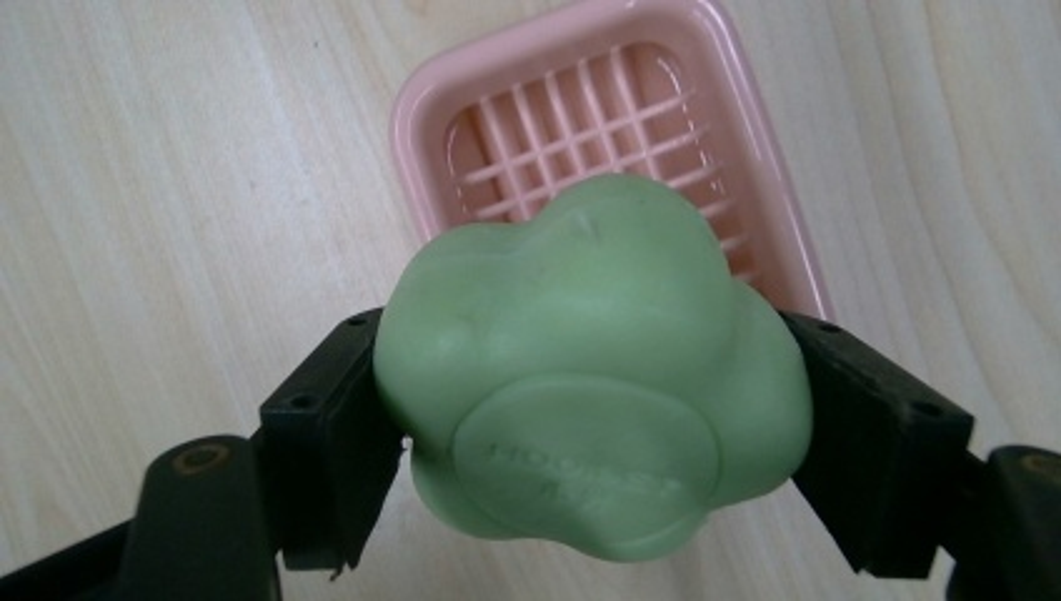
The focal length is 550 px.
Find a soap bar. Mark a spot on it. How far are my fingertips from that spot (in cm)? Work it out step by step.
Where the fingertips would meet: pixel (572, 331), depth ≈ 11.2 cm
Soap bar: pixel (591, 376), depth ≈ 6.5 cm
Forward = object depth − fingertip depth = 6.5 − 11.2 = -4.7 cm
Right of the fingertips ≈ -0.1 cm
Down from the fingertips ≈ 0.3 cm
Total distance = √(forward² + right² + down²) = √((-4.7)² + (-0.1)² + 0.3²) = 4.7 cm
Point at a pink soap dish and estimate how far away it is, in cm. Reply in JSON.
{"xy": [606, 88], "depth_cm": 14.5}
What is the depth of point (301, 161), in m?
0.16
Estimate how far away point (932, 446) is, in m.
0.06
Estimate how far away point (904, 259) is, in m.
0.16
